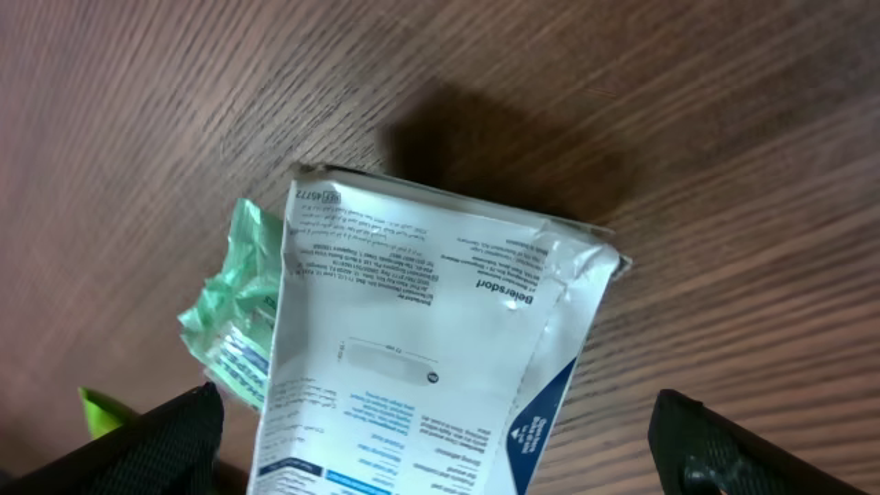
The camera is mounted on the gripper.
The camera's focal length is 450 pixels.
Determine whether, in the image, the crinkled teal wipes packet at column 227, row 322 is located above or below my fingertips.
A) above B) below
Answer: A) above
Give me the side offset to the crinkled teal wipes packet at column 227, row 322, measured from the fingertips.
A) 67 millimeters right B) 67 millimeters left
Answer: B) 67 millimeters left
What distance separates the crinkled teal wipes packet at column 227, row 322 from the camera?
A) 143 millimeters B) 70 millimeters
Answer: A) 143 millimeters
